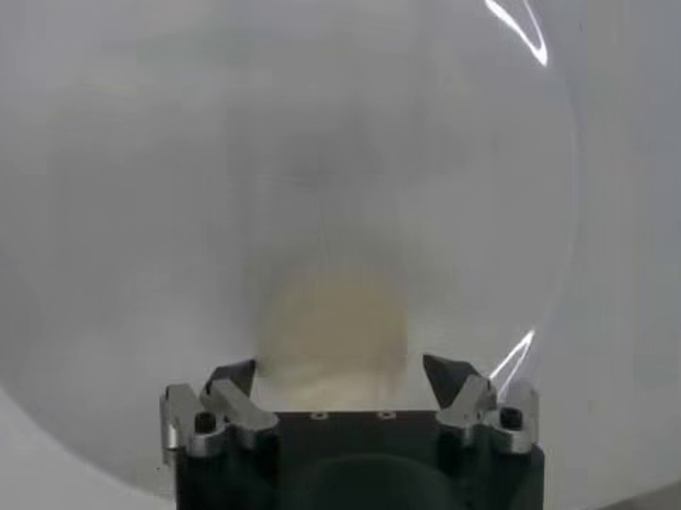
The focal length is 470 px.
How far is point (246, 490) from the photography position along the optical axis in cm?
12.8

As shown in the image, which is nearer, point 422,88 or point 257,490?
point 257,490

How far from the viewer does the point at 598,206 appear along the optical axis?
1.001ft

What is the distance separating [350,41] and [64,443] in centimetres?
24.0

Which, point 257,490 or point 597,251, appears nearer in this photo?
point 257,490

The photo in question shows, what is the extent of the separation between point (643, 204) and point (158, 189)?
12.06 inches

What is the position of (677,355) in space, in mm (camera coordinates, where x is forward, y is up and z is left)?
(341, -73, -242)

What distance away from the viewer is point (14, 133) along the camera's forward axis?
189 millimetres

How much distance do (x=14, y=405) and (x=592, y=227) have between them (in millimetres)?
339

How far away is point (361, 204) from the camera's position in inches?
9.78

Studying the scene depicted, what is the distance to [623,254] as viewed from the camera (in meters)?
0.316

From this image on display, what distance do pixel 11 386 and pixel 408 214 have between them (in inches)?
8.26

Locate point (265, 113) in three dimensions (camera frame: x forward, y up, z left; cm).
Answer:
(22.7, 6.9, 3.7)

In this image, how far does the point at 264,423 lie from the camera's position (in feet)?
0.486

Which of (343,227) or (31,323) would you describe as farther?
(343,227)

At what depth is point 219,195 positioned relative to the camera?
22.3 centimetres

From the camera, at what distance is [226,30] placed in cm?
21.6
